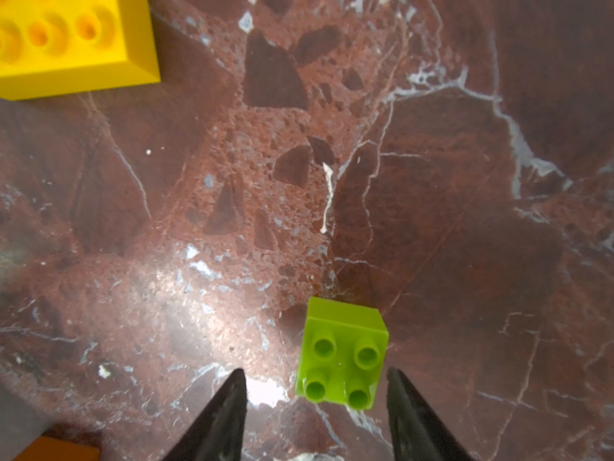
Estimate the true distance between the small green brick near x=341, y=356 and the surface at x=257, y=316.
A. 20 millimetres
B. 42 millimetres
C. 10 millimetres
Answer:
B
Estimate the true distance between the surface at x=471, y=280 and the surface at x=404, y=221.
A. 23 millimetres
B. 39 millimetres
Answer:
B
Estimate the true distance between the surface at x=199, y=21 and the surface at x=114, y=156.
A. 8 millimetres
B. 62 millimetres
C. 16 millimetres
D. 31 millimetres
Answer:
B
Estimate the true distance between the surface at x=258, y=63 and the surface at x=182, y=138.
A. 24 millimetres
B. 42 millimetres
Answer:
B
Please report the distance between the lens and the small green brick near x=341, y=356.
A. 280 millimetres
B. 98 millimetres
C. 473 millimetres
D. 166 millimetres
Answer:
B
i need the depth for the surface at x=257, y=316
A. 56 millimetres
B. 538 millimetres
C. 253 millimetres
D. 119 millimetres
Answer:
D
How much distance separates the camera from the surface at x=471, y=280?
A. 514 millimetres
B. 239 millimetres
C. 111 millimetres
Answer:
C
